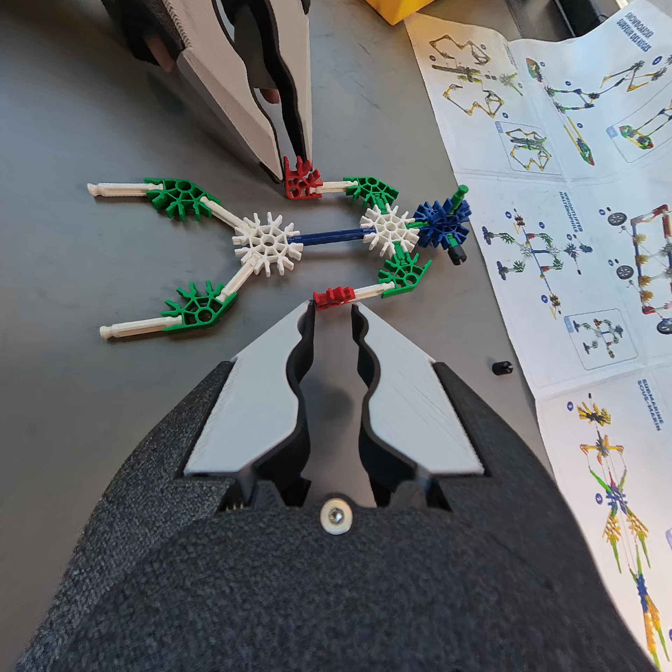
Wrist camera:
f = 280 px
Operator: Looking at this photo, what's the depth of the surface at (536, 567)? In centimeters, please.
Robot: 5
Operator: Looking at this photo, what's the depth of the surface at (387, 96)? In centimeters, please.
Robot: 23
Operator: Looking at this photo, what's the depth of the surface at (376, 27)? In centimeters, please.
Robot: 25
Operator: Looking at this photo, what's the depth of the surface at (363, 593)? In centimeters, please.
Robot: 4
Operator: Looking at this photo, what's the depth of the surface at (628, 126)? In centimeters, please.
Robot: 29
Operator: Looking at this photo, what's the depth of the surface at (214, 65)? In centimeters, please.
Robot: 13
